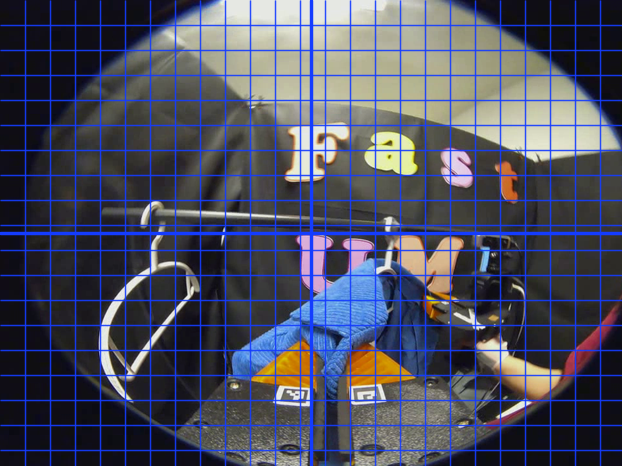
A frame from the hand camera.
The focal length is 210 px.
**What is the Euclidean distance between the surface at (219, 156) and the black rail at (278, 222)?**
Roughly 640 millimetres

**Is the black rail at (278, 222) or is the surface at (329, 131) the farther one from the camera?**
The surface at (329, 131)

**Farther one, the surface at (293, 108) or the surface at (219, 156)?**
The surface at (293, 108)

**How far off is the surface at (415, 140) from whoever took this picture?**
Roughly 764 millimetres

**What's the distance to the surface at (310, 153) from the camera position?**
Roughly 797 millimetres

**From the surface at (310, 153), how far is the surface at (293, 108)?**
Roughly 313 millimetres

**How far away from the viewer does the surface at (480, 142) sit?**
Roughly 746 millimetres

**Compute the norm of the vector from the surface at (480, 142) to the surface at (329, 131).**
Roughly 852 millimetres

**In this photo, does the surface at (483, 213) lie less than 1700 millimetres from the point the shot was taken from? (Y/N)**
Y

